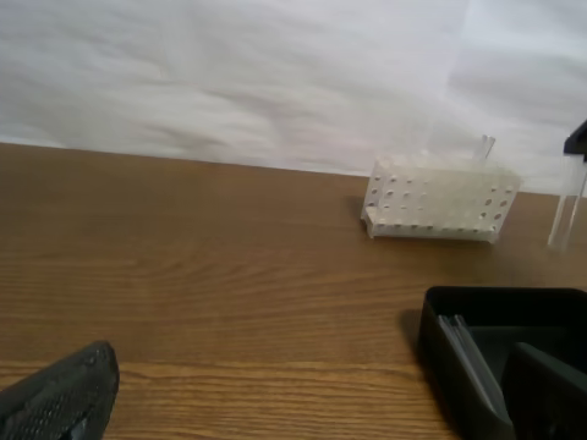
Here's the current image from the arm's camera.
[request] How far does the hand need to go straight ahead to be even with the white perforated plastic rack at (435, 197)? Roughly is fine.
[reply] 0.39m more.
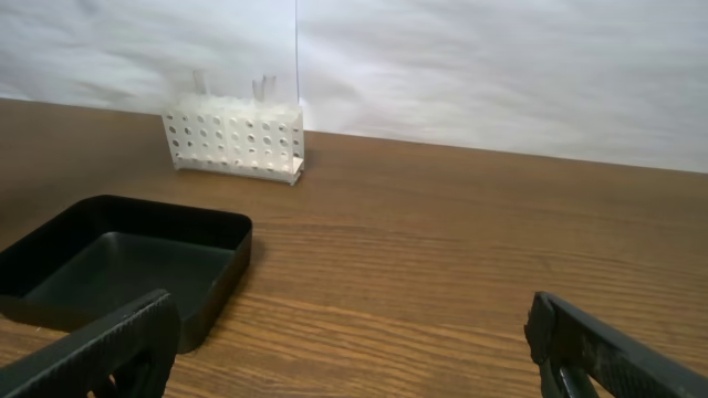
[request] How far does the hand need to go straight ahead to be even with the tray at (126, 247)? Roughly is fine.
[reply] 0.22m more.
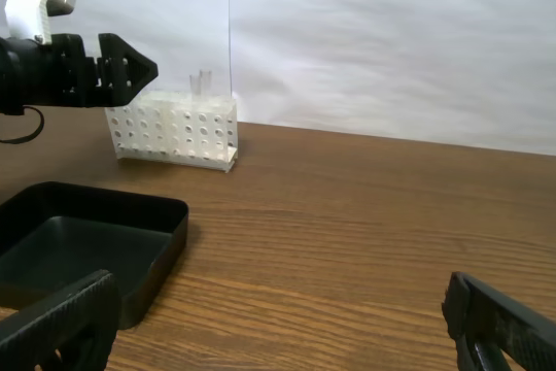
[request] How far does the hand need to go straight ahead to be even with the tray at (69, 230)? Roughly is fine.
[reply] 0.22m more.
